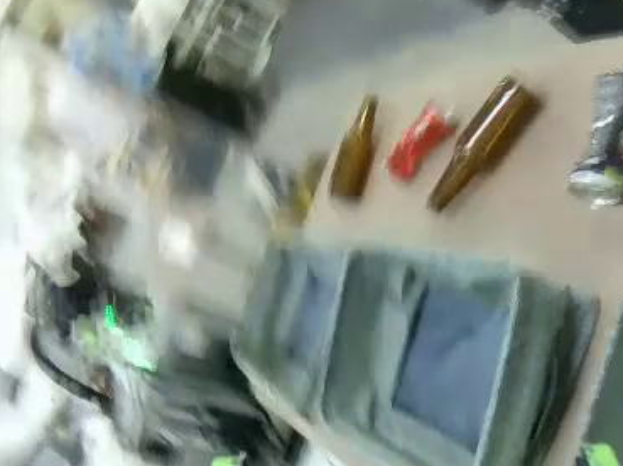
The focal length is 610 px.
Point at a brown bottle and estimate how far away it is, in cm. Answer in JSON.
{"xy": [509, 108], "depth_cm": 70.3}
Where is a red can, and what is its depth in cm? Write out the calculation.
Pixel: (433, 125)
Endpoints: (394, 176), (443, 114)
Size in pixels = √((443 - 394)² + (176 - 114)²) = 79 px
Real size ≈ 11.6 cm
Distance = focal length × real size / size in pixels = 610 × 11.6 / 79 = 89.6 cm
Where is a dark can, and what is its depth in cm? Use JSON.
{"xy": [622, 98], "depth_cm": 55.3}
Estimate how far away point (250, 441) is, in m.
2.435
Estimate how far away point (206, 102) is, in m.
4.184
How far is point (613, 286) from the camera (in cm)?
55.4
